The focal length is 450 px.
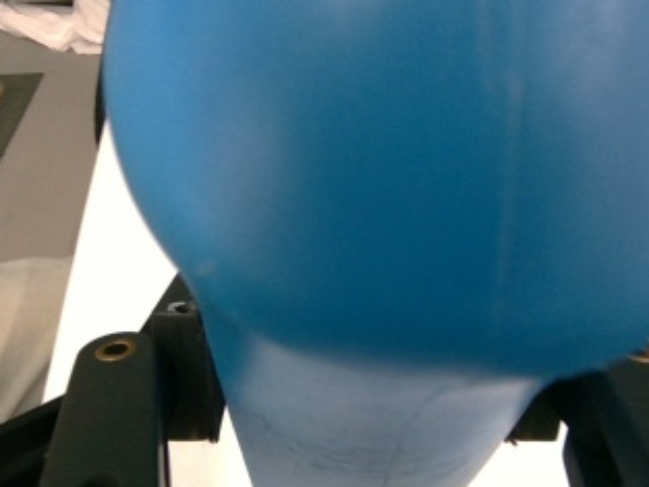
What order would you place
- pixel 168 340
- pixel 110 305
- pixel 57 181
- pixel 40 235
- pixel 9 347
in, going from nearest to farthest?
1. pixel 168 340
2. pixel 110 305
3. pixel 9 347
4. pixel 40 235
5. pixel 57 181

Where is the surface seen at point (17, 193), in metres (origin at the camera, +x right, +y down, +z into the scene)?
(-0.839, -0.136, 1.184)

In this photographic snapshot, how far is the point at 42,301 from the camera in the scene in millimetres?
426

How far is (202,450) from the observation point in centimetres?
23.8

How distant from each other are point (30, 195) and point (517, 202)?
55.39 inches

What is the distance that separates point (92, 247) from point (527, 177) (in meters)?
0.33

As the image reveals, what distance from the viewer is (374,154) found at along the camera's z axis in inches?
1.53

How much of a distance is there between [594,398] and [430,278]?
0.143ft

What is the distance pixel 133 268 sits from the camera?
1.009 ft

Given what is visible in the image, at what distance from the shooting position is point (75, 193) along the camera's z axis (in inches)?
46.74

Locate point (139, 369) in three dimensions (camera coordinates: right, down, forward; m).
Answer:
(-0.027, 0.019, 0.065)

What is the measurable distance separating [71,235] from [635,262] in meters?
1.26

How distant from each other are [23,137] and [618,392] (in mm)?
1612

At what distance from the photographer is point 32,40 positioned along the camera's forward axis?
1.65 meters

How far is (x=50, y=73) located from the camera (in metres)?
1.52

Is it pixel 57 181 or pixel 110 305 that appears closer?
pixel 110 305

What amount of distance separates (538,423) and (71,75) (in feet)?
5.96

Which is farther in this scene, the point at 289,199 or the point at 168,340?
the point at 168,340

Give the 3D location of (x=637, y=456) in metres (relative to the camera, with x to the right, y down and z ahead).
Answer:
(0.038, 0.026, 0.056)

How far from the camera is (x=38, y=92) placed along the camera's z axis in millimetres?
1456

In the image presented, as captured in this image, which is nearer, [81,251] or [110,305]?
[110,305]

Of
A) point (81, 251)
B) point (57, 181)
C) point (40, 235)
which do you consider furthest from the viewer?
point (57, 181)

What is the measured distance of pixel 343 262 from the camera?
4.1cm
